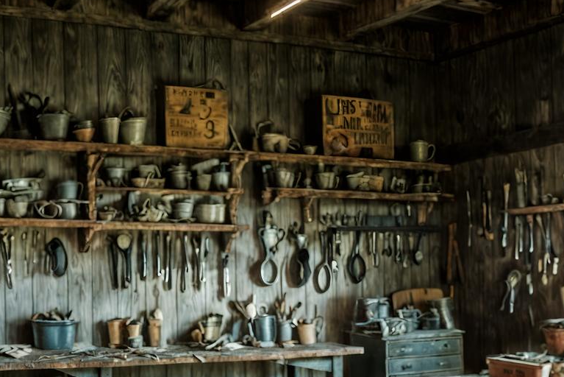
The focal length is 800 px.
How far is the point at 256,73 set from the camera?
242 inches

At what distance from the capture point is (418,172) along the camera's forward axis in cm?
650

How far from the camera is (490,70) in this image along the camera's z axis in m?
6.14

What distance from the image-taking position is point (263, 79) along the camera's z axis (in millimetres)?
6148

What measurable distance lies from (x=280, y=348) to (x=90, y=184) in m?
1.66

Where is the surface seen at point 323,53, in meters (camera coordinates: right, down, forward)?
(0.33, -1.06, 6.39)

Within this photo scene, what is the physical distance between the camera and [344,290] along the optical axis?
6163mm

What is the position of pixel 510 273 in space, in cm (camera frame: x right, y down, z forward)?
(169, 62, 573)

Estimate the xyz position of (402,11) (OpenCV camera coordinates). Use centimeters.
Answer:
(84, -123, 560)

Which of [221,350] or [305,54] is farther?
[305,54]

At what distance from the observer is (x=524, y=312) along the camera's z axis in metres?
5.64

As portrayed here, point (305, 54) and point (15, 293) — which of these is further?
point (305, 54)

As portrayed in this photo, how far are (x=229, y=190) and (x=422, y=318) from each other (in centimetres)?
177

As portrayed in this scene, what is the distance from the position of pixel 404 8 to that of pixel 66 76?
2.35m

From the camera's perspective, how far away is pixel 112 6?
573cm

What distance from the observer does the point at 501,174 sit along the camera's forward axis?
5926 millimetres

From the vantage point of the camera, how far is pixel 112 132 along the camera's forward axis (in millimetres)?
5449

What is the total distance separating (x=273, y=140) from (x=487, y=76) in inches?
69.2

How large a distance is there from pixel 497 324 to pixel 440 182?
130 centimetres

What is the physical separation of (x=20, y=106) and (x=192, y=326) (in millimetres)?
1873
